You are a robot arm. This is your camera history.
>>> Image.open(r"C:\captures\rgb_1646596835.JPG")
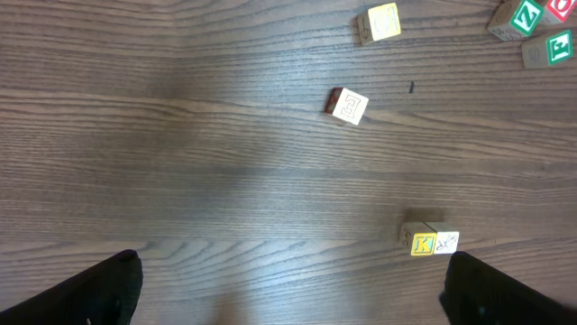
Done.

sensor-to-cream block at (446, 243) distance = 35.8 centimeters
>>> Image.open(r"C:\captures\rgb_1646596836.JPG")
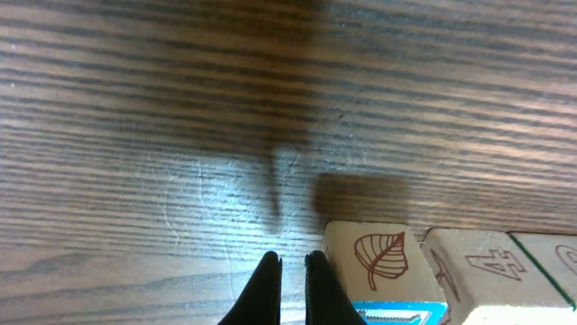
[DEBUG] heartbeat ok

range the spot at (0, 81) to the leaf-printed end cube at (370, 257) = 11.0 centimeters
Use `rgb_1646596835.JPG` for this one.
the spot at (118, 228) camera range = 32.7 centimeters
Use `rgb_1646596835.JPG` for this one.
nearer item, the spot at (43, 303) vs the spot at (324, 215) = the spot at (43, 303)
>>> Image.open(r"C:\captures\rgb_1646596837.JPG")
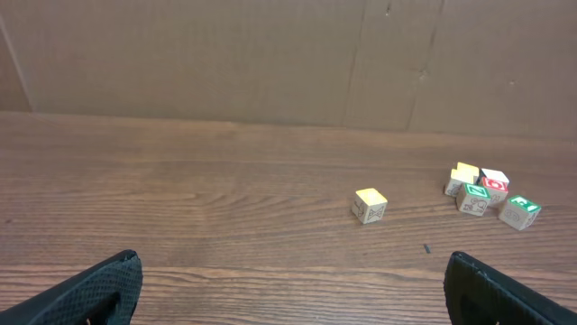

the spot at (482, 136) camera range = 65.1 centimeters
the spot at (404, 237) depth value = 35.5 centimeters
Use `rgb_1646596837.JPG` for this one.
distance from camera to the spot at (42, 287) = 26.3 centimeters
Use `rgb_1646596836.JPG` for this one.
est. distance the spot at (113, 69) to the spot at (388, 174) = 8.2 centimeters
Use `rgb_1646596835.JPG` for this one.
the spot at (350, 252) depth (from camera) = 37.7 centimeters
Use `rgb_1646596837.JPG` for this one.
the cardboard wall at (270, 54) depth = 56.4 centimeters
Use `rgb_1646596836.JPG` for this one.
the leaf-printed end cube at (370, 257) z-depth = 8.9 centimeters
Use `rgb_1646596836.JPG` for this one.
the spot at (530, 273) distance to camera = 9.1 centimeters
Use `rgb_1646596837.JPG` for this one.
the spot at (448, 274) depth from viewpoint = 9.1 centimeters
